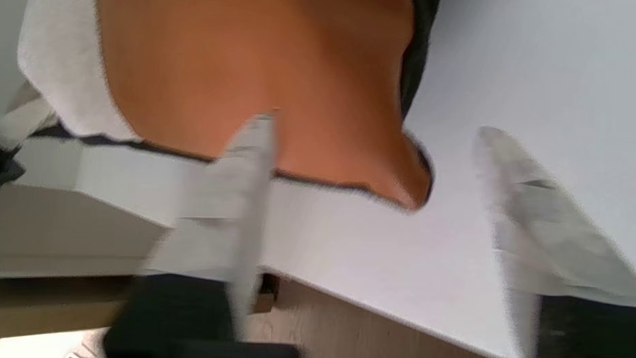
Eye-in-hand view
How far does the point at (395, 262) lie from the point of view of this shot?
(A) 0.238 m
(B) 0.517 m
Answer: A
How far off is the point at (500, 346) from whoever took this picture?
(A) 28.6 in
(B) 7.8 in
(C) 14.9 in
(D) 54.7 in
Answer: B
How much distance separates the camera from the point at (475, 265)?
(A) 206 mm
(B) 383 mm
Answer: A
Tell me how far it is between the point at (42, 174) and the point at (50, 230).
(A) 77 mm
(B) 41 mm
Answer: A
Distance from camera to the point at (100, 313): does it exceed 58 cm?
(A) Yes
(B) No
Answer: A
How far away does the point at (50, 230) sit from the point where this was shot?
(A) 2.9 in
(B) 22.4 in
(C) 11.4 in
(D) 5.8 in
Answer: B
